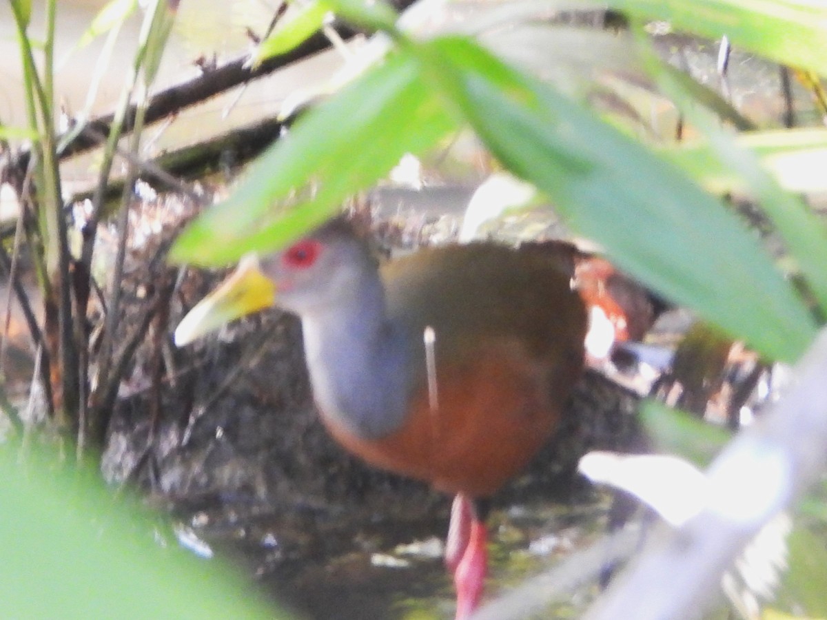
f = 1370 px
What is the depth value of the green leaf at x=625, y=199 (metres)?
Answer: About 0.562 m.
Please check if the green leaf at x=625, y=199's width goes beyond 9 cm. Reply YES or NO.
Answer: NO.
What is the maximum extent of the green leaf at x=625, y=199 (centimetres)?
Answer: About 20.0 cm.
